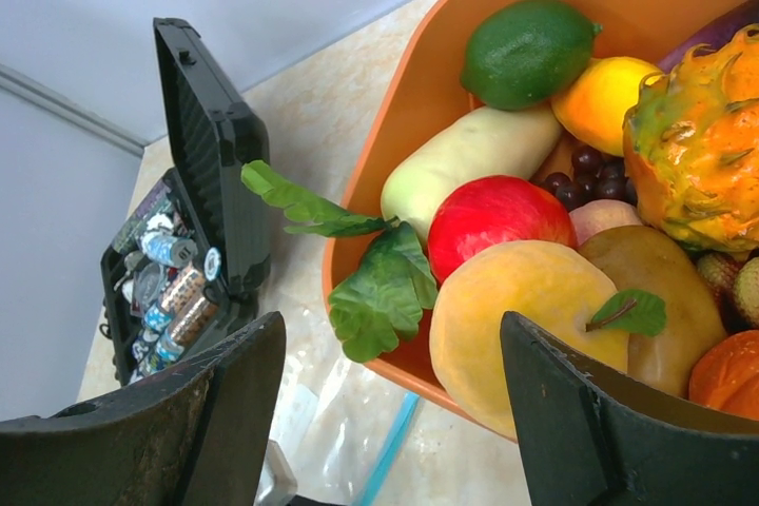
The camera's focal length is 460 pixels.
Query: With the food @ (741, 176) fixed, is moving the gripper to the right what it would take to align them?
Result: yes
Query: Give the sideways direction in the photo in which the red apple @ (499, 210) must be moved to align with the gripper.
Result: left
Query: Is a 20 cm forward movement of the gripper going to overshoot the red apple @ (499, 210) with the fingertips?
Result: yes
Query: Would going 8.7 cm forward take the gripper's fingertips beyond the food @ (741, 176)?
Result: yes
